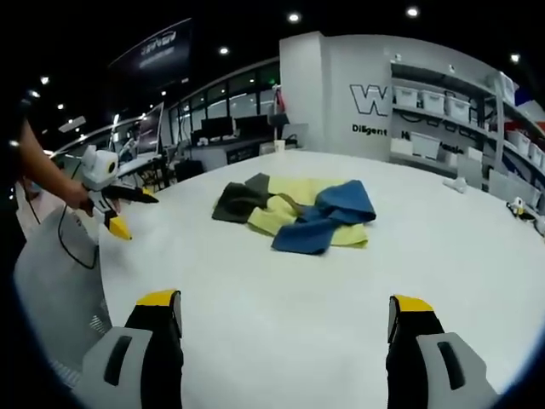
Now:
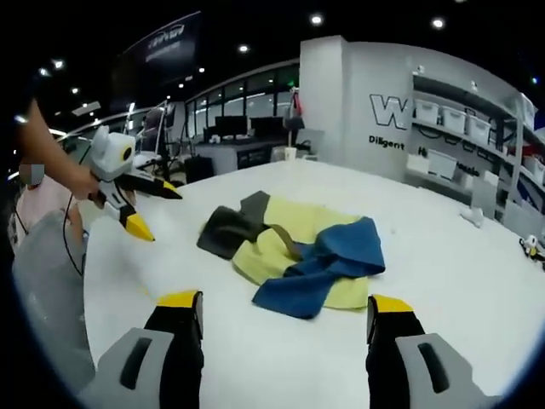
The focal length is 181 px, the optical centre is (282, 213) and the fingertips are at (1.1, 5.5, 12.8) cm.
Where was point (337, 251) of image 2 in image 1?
[334, 204]
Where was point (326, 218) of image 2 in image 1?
[321, 184]
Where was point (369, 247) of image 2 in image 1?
[360, 199]
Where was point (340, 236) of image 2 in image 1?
[335, 194]
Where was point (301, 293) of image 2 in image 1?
[311, 236]
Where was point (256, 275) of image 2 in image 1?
[271, 228]
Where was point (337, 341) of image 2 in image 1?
[347, 268]
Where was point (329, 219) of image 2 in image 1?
[324, 184]
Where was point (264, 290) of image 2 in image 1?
[280, 237]
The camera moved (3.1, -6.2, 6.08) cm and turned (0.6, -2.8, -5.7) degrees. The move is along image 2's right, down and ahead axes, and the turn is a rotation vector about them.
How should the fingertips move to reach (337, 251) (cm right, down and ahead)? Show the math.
Match in image 1: (334, 204)
Lens distortion: too large to triangulate
Estimated depth ≈ 26.1 cm
Right of the camera ≈ 8.4 cm
Down from the camera ≈ 5.9 cm
Offset = (right, down, depth) − fingertips = (8.4, 5.9, 26.1) − (1.1, 5.5, 12.8) = (7.3, 0.4, 13.3) cm
Between the fingers? no
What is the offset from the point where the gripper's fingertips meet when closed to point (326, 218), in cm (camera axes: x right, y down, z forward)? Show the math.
Match in image 1: (321, 184)
Lens distortion: small
With the camera's turn undone = (321, 184) rotated by (-0.6, 2.8, 5.7) degrees = (333, 190)
Shift in y = 190 − 218 = -28 px
Pixels from centre = 190 − 213 = -23 px
Depth = (focal length × move down − pixels from centre × move ahead) ÷ shift = (181 × (-6.2) − (-23) × 6.08) ÷ (-28) = (-1122.2 − (-139.84)) ÷ (-28) = -982.36 ÷ (-28) = 35.1 cm
Right of the camera ≈ 8.8 cm
Down from the camera ≈ 1.1 cm
Offset = (right, down, depth) − fingertips = (8.8, 1.1, 35.1) − (1.1, 5.5, 12.8) = (7.7, -4.4, 22.3) cm
Between the fingers? no
